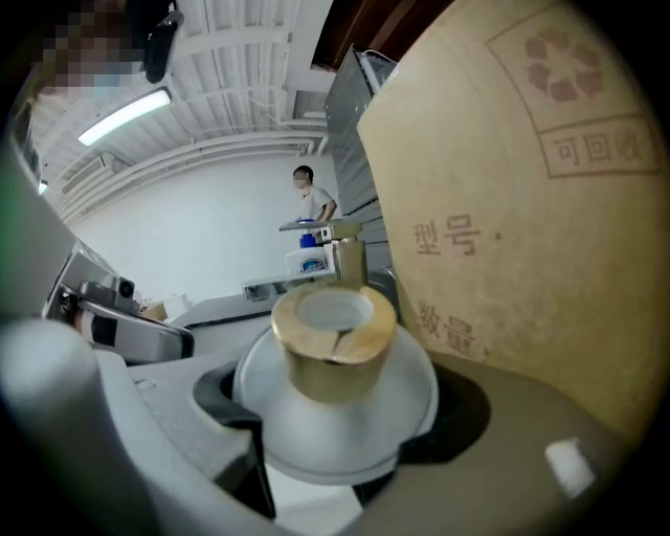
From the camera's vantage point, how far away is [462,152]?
6.1cm

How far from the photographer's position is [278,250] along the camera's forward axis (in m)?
2.198

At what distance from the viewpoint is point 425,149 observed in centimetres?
8.2

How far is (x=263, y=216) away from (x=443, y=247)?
2.400 m

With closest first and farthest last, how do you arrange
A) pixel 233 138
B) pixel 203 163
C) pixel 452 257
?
1. pixel 452 257
2. pixel 233 138
3. pixel 203 163

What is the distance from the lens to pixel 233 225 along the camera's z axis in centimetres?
197.1

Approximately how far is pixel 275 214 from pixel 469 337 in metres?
2.419

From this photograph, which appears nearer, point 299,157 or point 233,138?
point 233,138

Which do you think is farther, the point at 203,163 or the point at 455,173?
the point at 203,163

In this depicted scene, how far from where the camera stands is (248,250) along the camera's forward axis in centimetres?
205.8

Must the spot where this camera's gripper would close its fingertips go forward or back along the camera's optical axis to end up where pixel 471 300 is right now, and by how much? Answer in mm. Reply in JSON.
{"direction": "back", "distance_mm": 22}

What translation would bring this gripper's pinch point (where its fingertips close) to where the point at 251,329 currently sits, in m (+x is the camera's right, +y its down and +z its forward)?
(-0.217, 0.111, 0.265)

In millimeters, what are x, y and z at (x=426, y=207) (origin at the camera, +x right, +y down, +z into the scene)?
(65, -43, 102)

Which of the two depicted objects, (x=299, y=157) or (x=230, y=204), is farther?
(x=299, y=157)

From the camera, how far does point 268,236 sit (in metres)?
2.134

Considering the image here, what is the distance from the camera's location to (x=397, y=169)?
115mm

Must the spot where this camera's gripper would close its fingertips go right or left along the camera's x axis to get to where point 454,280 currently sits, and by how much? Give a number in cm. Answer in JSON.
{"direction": "right", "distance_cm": 8.9}

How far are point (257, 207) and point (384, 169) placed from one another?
2.387 meters

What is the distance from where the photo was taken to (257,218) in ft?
6.778

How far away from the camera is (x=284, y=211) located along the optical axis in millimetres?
2180

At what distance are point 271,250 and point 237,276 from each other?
625 mm

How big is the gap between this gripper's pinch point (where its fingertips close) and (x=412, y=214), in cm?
11.9

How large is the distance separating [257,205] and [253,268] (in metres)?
0.905

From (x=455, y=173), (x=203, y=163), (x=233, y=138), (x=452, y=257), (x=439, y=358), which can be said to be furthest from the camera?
(x=203, y=163)

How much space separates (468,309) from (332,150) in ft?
3.570

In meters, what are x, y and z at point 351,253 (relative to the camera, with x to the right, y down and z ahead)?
(0.018, -0.016, 0.196)

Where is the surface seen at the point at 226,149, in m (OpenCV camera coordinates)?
(-1.493, -1.594, 1.587)
